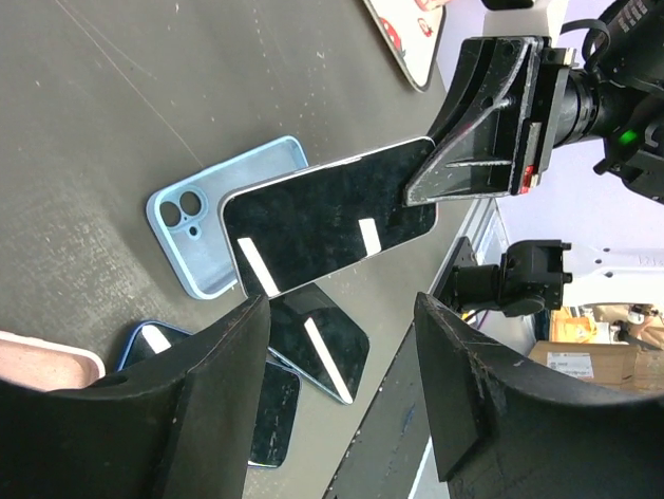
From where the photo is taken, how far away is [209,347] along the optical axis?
3.72 inches

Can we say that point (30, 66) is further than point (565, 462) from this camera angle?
Yes

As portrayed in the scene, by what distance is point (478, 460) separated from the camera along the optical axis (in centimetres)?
7.8

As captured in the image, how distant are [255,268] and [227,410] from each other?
0.141 m

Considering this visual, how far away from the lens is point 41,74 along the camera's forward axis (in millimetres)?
214

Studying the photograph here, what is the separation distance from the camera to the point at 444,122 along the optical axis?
0.912 ft

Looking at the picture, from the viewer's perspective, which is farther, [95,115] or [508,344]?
[508,344]

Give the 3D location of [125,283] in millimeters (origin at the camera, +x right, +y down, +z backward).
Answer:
(-118, 20, -235)

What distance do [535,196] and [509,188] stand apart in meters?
0.604

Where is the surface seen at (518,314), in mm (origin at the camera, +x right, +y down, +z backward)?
(241, 84, -526)

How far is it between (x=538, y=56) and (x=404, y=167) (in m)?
0.107

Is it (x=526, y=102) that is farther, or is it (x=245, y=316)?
(x=526, y=102)

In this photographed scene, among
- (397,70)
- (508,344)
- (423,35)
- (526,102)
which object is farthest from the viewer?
(508,344)

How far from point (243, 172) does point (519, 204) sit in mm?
694

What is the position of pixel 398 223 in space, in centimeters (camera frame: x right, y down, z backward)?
(4.4, -1.7, -27.5)

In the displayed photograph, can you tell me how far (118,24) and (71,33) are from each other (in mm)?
31

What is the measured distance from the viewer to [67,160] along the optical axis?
8.59 inches

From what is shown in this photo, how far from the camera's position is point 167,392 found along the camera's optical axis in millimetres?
65

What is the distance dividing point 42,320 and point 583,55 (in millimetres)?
389

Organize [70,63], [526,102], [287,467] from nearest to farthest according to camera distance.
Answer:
[70,63] < [526,102] < [287,467]

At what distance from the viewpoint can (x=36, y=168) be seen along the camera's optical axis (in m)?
0.207

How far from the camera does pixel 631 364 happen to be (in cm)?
71.3

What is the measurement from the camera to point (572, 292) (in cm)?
47.9
